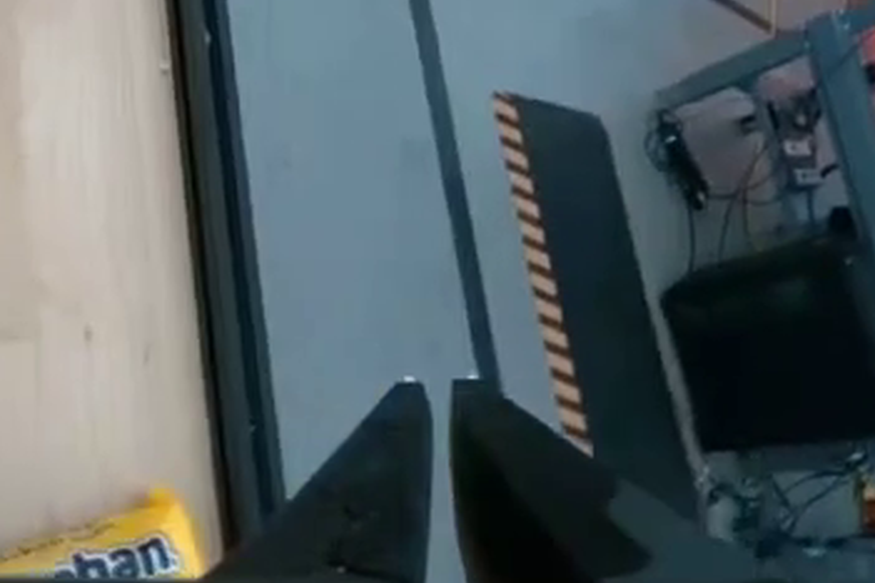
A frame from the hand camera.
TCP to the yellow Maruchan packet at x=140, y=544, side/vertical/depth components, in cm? 7.9 left; 11.4 down; 11.3 forward
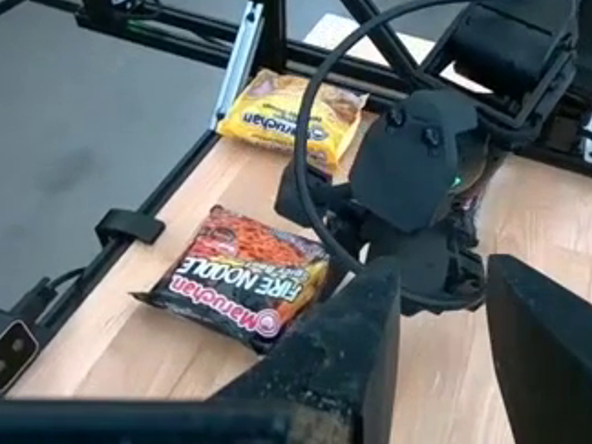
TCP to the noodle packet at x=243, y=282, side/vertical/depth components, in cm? 12.8 left; 20.1 down; 33.7 forward
